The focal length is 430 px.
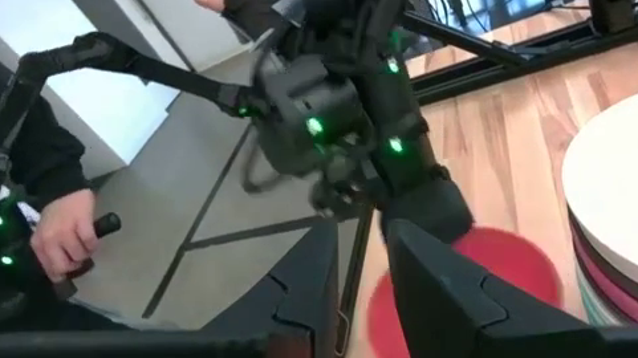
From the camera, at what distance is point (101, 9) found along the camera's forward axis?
4112 millimetres

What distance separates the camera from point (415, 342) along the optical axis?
87 millimetres

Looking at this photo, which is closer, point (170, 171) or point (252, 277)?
point (252, 277)

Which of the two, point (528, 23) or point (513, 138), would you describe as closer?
point (513, 138)

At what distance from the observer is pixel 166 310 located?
2.13m

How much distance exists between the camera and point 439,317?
2.97 inches

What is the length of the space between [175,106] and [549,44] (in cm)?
446.8

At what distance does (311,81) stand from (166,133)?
4180mm

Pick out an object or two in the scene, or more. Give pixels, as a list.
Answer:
- red bowl (517,263)

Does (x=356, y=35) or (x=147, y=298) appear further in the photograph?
(x=147, y=298)

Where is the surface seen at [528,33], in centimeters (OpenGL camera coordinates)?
(36.4, 25.2, -72.8)

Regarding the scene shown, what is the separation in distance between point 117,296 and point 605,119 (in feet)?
8.70

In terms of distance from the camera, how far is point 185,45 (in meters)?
4.81

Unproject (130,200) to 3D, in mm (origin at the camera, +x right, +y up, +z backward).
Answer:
(-1453, -166, -3385)

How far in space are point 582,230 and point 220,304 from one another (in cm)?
193.0

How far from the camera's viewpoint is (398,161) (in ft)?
1.07

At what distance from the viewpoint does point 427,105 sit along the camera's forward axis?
0.74 m

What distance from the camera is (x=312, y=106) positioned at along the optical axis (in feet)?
0.94
